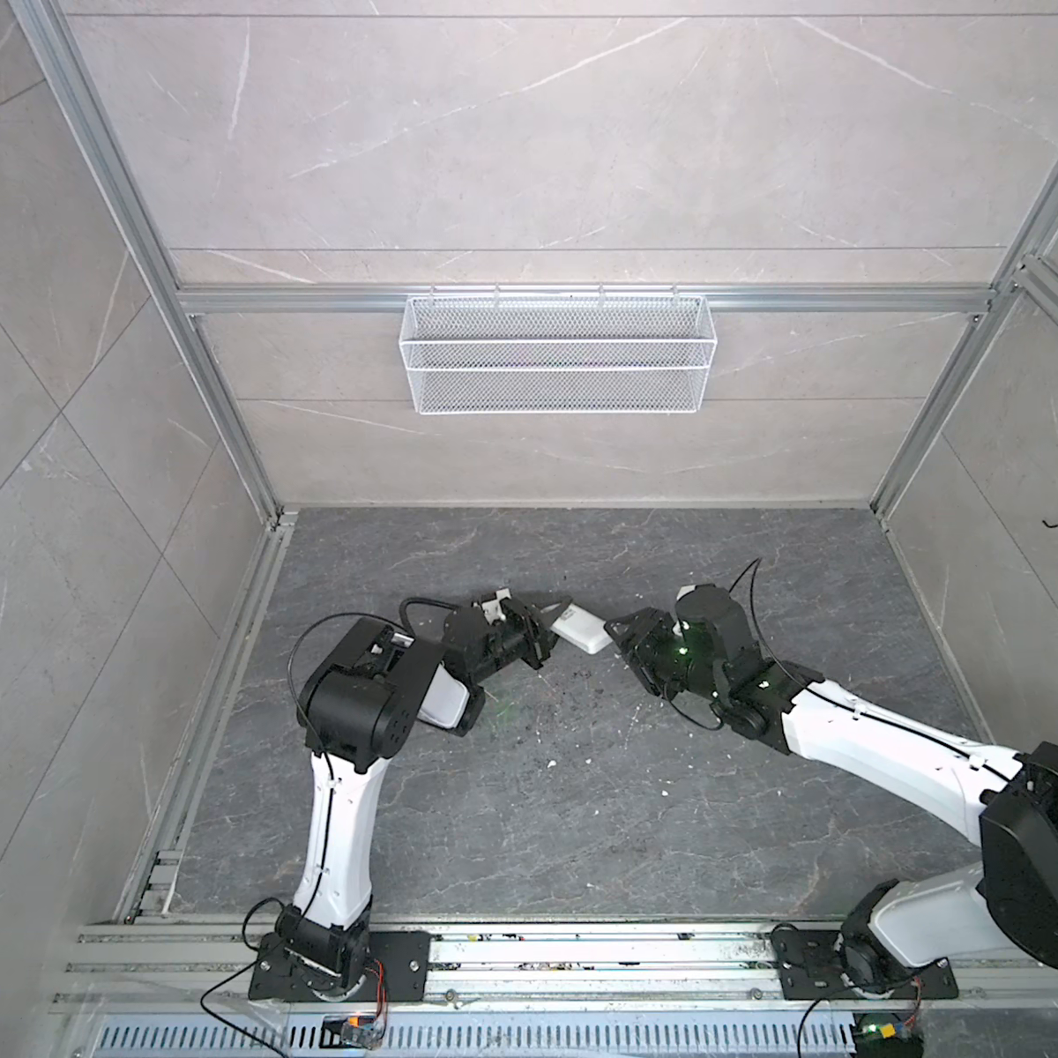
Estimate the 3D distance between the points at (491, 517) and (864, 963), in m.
0.87
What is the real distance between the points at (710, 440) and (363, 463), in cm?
63.4
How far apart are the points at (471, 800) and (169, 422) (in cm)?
70.8
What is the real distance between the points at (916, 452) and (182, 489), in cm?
123.2
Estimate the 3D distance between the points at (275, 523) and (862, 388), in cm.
109.1
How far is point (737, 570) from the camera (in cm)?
114.0
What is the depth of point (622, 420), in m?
1.12
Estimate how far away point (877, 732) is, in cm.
53.5
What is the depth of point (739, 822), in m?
0.86
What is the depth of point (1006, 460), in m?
0.96
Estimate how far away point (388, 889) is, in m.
0.81
